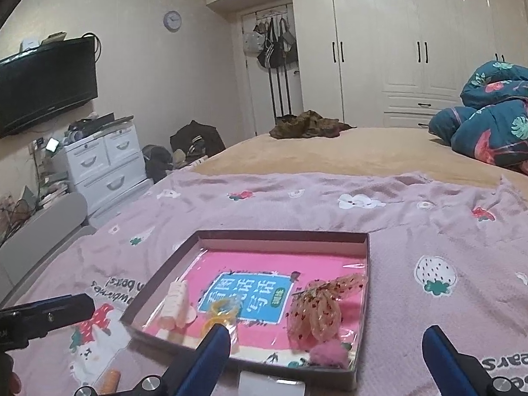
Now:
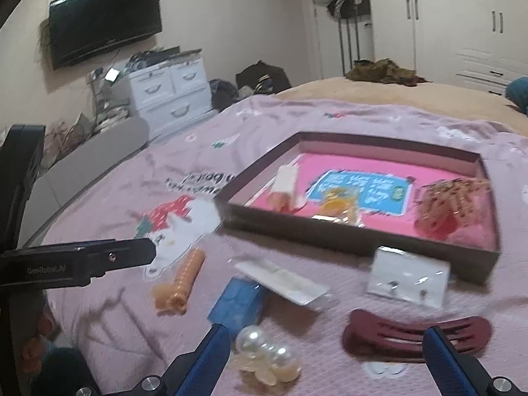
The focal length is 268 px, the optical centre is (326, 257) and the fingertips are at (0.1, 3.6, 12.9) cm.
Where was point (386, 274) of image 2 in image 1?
[250, 395]
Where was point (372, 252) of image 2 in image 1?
[238, 375]
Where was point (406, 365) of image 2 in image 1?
out of view
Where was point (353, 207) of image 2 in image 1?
[231, 322]
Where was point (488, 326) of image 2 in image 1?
out of view
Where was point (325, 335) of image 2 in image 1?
out of view
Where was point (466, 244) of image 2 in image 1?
[321, 364]
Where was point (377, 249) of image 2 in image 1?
[241, 373]
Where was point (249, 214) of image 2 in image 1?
[147, 337]
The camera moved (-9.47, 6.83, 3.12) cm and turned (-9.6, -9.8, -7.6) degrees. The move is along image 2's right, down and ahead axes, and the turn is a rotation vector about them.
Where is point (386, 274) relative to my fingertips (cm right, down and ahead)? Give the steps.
Same point in image 1: (250, 395)
Lens distortion: too large to triangulate
Depth ≈ 21.7 cm
Right of the camera = (x - centre x) × depth / focal length = (386 - 326) × 21.7 / 268 = 4.9 cm
Down from the camera = (y - centre y) × depth / focal length = (274 - 257) × 21.7 / 268 = 1.4 cm
From the fingertips = (right, down, depth) - fingertips = (4.9, 1.4, 21.7) - (0.1, 3.6, 12.9) = (4.8, -2.2, 8.8) cm
Between the fingers? no
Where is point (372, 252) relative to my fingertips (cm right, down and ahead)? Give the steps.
Same point in image 1: (238, 375)
Lens distortion: too large to triangulate
Depth ≈ 23.7 cm
Right of the camera = (x - centre x) × depth / focal length = (372 - 326) × 23.7 / 268 = 4.1 cm
Down from the camera = (y - centre y) × depth / focal length = (252 - 257) × 23.7 / 268 = -0.4 cm
From the fingertips = (right, down, depth) - fingertips = (4.1, -0.4, 23.7) - (0.1, 3.6, 12.9) = (4.0, -4.0, 10.8) cm
Between the fingers? no
